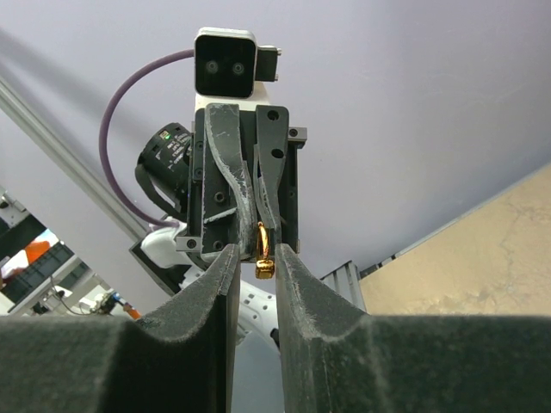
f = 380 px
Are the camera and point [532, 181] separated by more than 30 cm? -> Yes
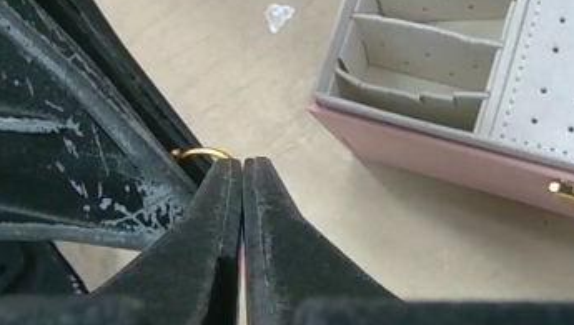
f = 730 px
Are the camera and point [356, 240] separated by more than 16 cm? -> Yes
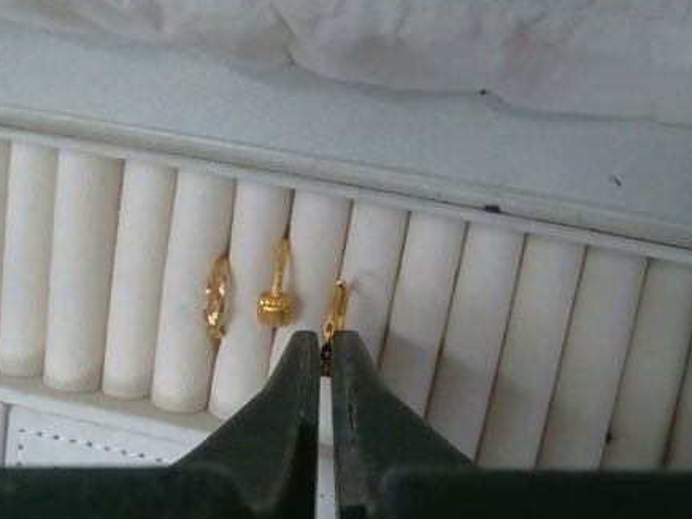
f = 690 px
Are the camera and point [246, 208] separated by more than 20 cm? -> No
